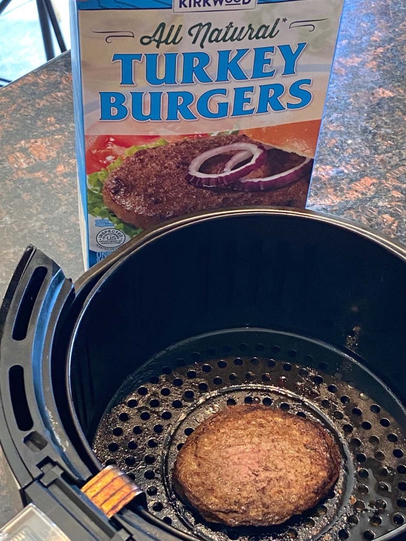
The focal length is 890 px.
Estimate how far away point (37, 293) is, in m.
0.59
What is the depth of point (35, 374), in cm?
53.9
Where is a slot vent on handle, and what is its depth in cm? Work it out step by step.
Location: (28, 303)
Opposite edges: (16, 340), (41, 267)
Size in pixels = √((41 - 16)² + (340 - 267)²) = 77 px
True size ≈ 5.0 cm
Depth = focal length × true size / size in pixels = 890 × 5.0 / 77 = 57.8 cm
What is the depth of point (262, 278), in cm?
71.8
